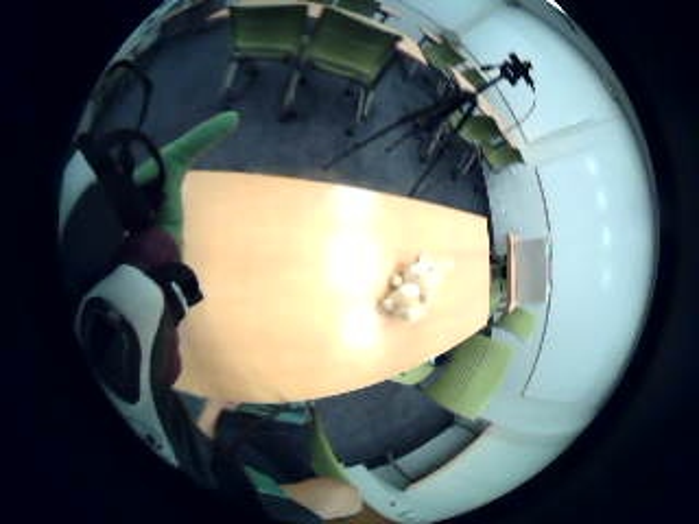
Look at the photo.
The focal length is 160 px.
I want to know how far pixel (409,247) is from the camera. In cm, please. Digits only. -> 39.0
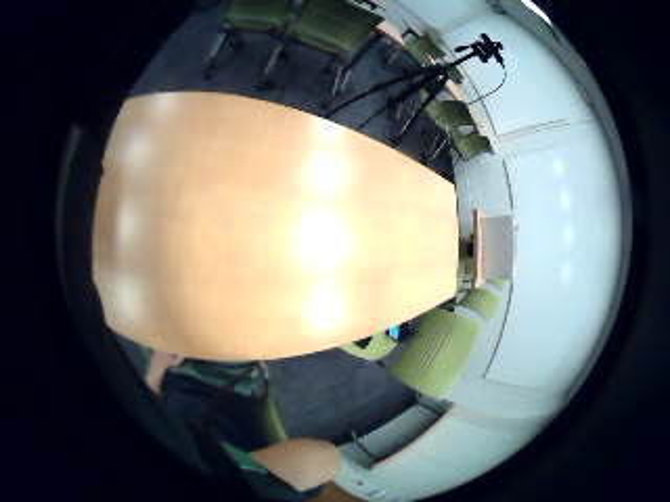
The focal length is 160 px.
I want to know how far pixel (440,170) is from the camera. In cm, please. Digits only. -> 187.7
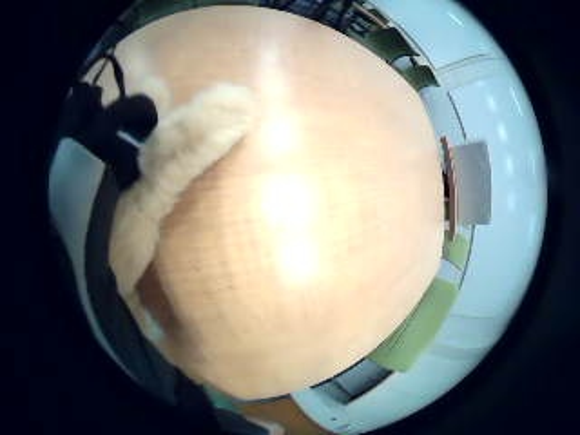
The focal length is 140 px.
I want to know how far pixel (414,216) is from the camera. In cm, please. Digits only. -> 9.1
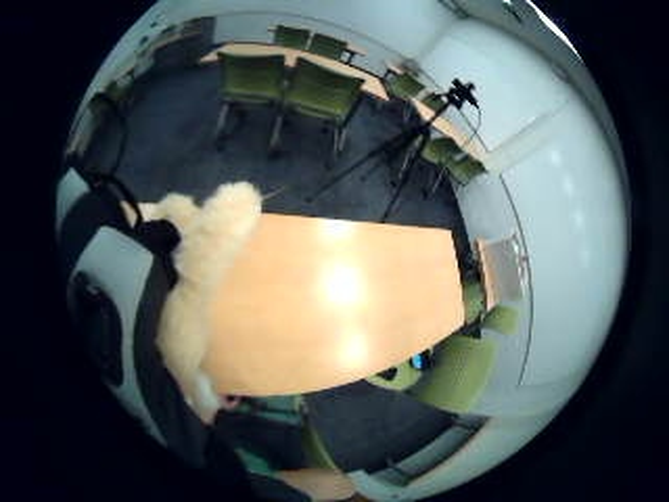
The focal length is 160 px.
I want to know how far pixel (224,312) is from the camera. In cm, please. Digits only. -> 27.7
